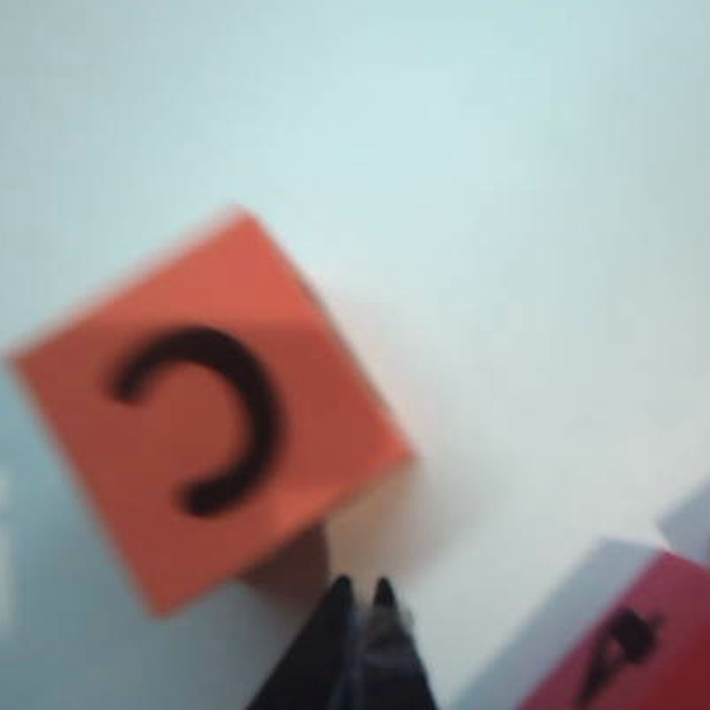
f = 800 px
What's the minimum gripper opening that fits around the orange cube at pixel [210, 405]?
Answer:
4.8 centimetres
